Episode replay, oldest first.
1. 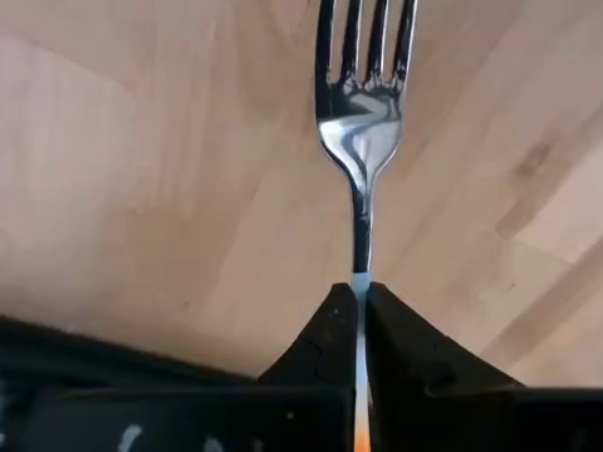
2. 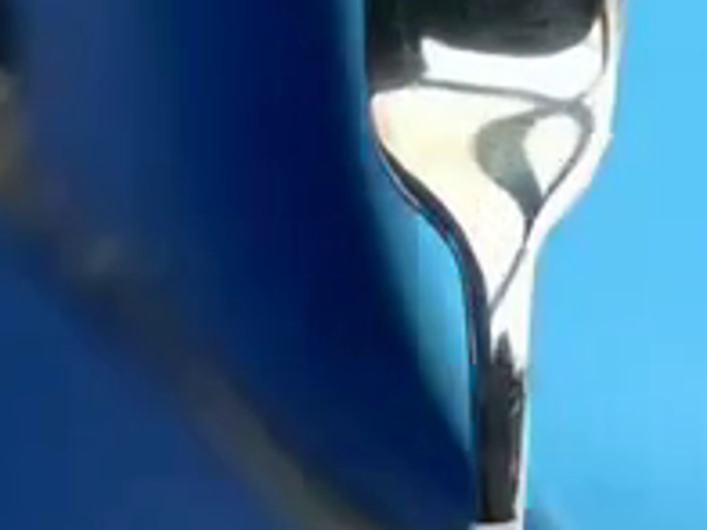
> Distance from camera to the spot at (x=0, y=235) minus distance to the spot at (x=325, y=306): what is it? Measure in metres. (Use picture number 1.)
0.057 m.
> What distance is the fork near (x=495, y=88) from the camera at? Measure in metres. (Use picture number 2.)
0.102 m.
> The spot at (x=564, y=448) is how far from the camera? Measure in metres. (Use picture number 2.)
0.211 m.
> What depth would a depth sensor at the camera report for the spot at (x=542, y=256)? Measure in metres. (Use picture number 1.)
0.166 m.
